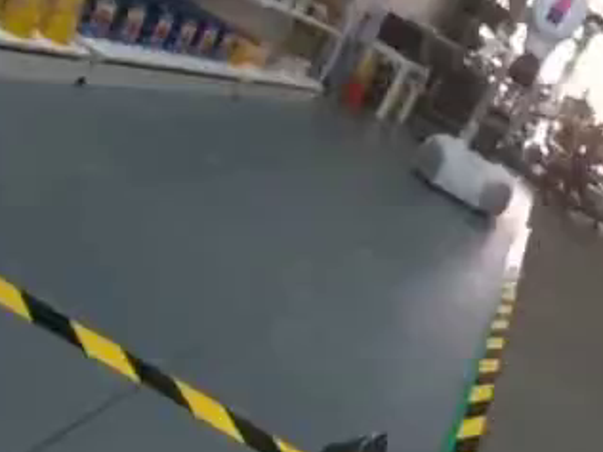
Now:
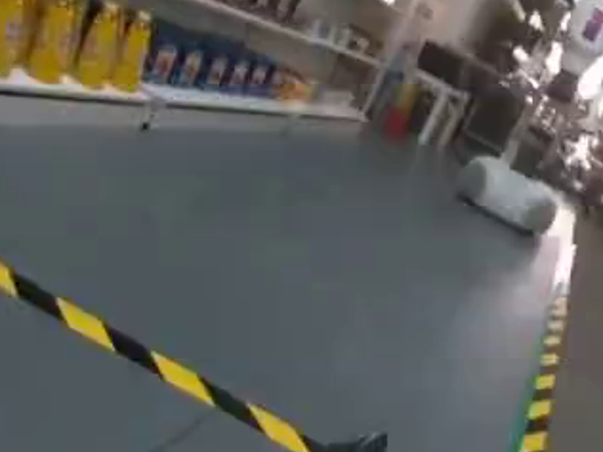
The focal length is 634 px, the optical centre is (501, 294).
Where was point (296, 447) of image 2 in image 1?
[224, 425]
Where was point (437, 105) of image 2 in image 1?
[397, 79]
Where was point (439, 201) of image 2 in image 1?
[394, 177]
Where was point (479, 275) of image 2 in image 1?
[430, 255]
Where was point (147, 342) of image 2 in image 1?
[64, 311]
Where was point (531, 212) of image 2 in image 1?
[487, 194]
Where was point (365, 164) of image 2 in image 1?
[318, 136]
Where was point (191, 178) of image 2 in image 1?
[129, 140]
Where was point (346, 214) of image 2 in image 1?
[294, 186]
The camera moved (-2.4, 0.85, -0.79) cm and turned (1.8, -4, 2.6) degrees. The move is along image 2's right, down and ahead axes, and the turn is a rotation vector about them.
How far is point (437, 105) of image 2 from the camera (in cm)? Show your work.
In image 1: (397, 79)
Lens distortion: small
Corrected for the turn = (397, 79) rotated by (-1.8, 4, -2.6) degrees = (434, 107)
Shift in x = 434 − 437 = -3 px, too small to triangulate
Depth by eye ≈ 536.3 cm
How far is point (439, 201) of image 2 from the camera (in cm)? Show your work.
In image 1: (394, 177)
Lens distortion: small
Corrected for the turn = (394, 177) rotated by (-1.8, 4, -2.6) degrees = (435, 202)
Shift in x = 435 − 439 = -4 px, too small to triangulate
Depth by eye ≈ 351.5 cm
